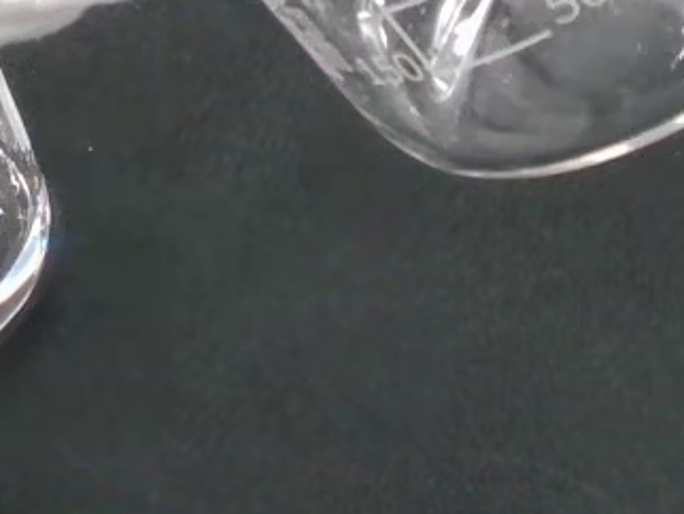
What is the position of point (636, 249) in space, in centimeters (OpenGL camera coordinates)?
(5.5, 0.2, -24.7)

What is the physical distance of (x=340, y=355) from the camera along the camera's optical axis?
0.775 feet

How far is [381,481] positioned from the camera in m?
0.223

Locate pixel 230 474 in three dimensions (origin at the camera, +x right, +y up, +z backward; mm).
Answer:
(-19, -37, -225)

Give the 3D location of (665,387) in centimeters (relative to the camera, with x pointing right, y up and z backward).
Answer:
(5.6, -2.3, -23.1)

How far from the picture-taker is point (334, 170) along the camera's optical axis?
259 millimetres

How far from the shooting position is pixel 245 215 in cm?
25.4

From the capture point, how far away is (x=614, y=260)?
246mm

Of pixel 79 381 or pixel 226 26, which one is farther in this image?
pixel 226 26

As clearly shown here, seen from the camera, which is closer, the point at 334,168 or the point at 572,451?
the point at 572,451

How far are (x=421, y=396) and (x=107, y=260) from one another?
66 mm

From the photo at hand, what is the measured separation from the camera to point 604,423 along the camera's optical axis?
0.747ft

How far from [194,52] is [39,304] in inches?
2.67

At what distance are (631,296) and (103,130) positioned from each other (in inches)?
4.36

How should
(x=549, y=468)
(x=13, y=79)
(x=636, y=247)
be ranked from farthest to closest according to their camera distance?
(x=13, y=79), (x=636, y=247), (x=549, y=468)

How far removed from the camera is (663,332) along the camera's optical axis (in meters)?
0.237

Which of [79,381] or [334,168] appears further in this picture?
[334,168]

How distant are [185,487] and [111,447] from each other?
0.050 ft

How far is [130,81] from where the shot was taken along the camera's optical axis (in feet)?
0.897

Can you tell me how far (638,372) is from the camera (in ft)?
0.764

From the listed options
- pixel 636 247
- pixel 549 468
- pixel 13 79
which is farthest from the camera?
pixel 13 79

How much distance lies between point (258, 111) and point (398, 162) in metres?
0.032

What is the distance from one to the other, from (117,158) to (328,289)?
5.4 cm
